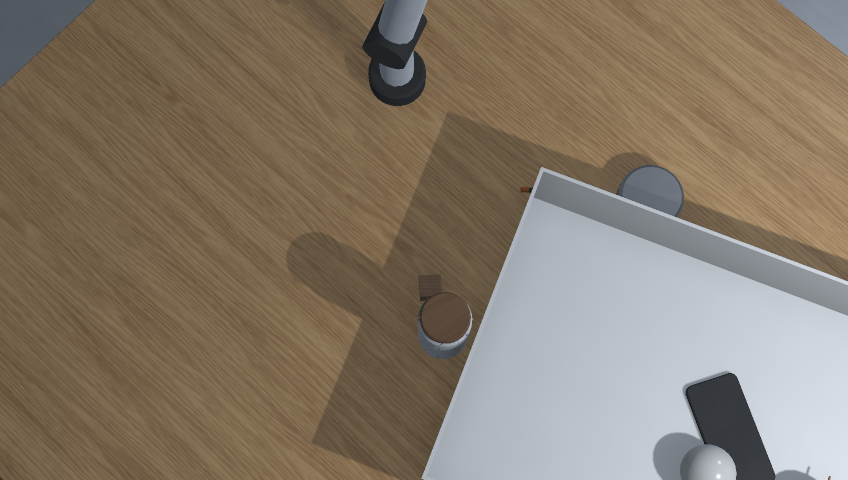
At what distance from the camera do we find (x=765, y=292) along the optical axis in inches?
53.05

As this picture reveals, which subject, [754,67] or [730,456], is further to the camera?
[754,67]

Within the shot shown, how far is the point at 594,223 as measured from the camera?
1.368 metres

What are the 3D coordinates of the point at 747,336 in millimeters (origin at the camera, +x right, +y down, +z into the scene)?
(418, 125, 1334)

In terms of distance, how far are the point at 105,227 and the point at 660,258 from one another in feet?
2.410

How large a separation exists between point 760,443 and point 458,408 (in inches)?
14.99

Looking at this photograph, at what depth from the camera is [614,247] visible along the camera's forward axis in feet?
4.464

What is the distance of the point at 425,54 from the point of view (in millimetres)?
1426

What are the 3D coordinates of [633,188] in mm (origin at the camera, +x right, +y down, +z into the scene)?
(273, -67, 1346)

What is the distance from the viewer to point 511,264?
4.446ft

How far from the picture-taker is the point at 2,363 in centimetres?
132.6

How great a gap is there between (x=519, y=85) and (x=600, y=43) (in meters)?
0.130

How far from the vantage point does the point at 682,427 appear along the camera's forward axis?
4.288ft

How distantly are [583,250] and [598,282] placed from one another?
4.7 cm

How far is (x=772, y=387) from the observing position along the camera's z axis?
1.319m

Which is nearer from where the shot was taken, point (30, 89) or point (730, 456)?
point (730, 456)

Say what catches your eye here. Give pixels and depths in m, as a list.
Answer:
- block [429, 286]: 1.322 m
